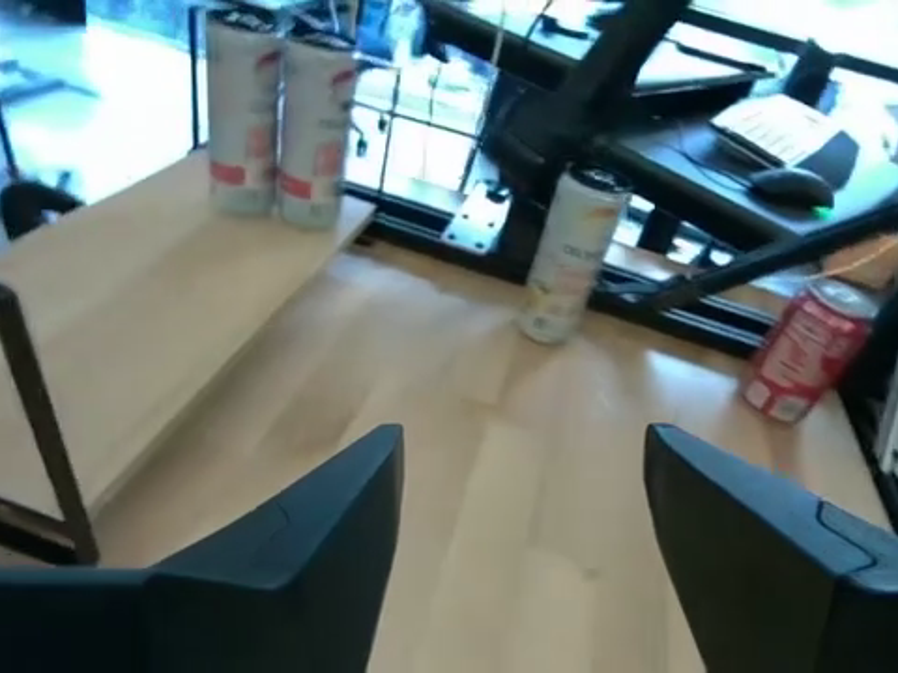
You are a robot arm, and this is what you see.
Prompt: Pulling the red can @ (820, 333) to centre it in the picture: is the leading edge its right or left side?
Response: left

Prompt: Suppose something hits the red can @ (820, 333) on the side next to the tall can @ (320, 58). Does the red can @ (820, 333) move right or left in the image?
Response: right

